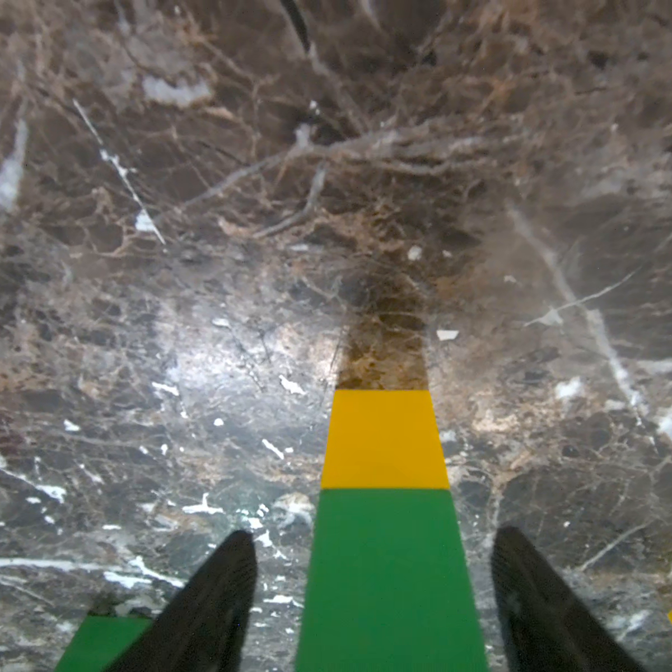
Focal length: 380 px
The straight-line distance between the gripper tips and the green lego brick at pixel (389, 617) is 29 mm.
